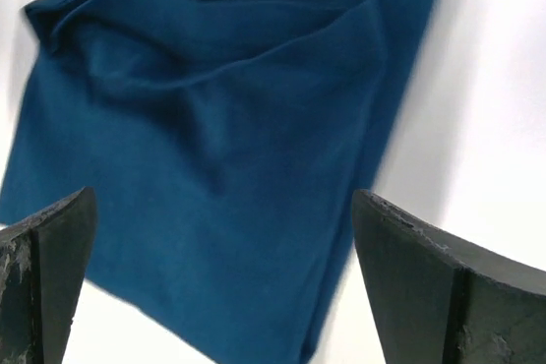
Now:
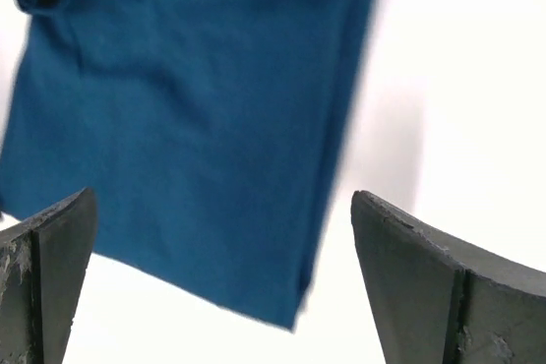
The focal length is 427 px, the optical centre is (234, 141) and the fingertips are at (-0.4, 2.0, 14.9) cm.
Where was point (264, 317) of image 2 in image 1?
out of view
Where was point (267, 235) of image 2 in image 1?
[273, 302]
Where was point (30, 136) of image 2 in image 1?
[35, 160]
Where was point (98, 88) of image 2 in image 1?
[108, 121]
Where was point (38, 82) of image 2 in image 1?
[46, 103]
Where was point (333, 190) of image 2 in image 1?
[348, 263]
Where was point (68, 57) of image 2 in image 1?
[77, 84]
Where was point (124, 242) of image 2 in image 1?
[126, 282]
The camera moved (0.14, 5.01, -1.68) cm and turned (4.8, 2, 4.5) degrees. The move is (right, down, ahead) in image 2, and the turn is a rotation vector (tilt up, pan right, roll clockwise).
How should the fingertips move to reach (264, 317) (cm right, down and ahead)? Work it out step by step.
In image 1: out of view, so can't triangulate
Depth by eye ≈ 23.2 cm
Right of the camera = (x - centre x) × depth / focal length = (264 - 234) × 23.2 / 427 = 1.6 cm
Down from the camera = (y - centre y) × depth / focal length = (317 - 141) × 23.2 / 427 = 9.6 cm
From the fingertips = (right, down, depth) - fingertips = (1.6, 9.6, 23.2) - (-0.4, 2.0, 14.9) = (2.0, 7.6, 8.3) cm
Between the fingers? no
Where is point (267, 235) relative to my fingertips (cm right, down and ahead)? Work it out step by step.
In image 1: (273, 302)
Lens distortion: small
With the camera's turn undone = (273, 302) rotated by (-4.8, -2, -4.5) degrees = (273, 341)
Shift in y = 341 - 235 = 106 px
Pixels from centre = 341 - 141 = 200 px
Depth = (focal length × move down - pixels from centre × move ahead) / shift = (427 × 5.01 - 200 × (-1.68)) / 106 = (2139.27 - (-336)) / 106 = 2475.27 / 106 = 23.4 cm
Right of the camera = (x - centre x) × depth / focal length = (267 - 234) × 23.4 / 427 = 1.8 cm
Down from the camera = (y - centre y) × depth / focal length = (235 - 141) × 23.4 / 427 = 5.2 cm
From the fingertips = (right, down, depth) - fingertips = (1.8, 5.2, 23.4) - (-0.4, 2.0, 14.9) = (2.2, 3.2, 8.5) cm
Between the fingers? no
